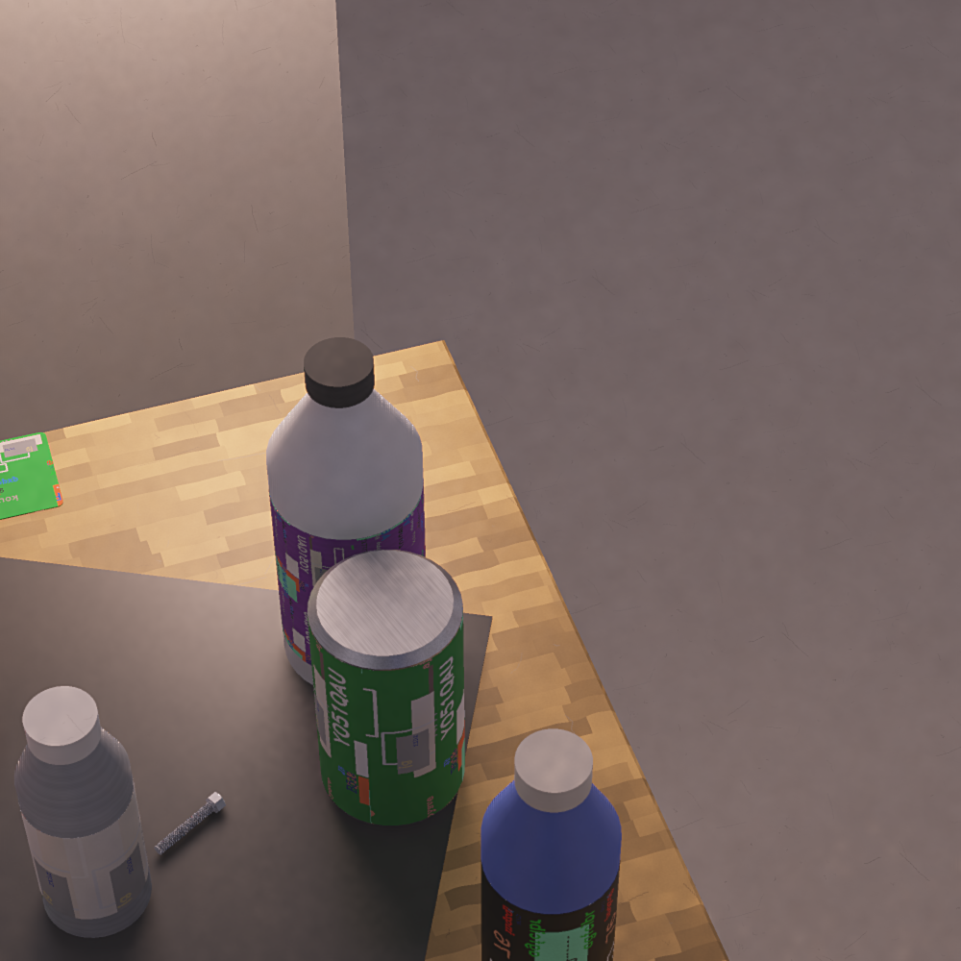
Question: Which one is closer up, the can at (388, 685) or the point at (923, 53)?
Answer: The can at (388, 685)

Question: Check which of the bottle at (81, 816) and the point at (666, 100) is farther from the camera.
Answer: The point at (666, 100)

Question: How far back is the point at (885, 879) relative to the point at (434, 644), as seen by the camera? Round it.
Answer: Approx. 115cm

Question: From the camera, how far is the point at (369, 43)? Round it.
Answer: Approx. 299cm

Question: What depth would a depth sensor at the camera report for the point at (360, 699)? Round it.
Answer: Approx. 103cm

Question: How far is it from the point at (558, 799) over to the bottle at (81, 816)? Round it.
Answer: Approx. 21cm

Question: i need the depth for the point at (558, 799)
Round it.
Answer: Approx. 92cm

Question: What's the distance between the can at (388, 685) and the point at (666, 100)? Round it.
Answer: Approx. 199cm

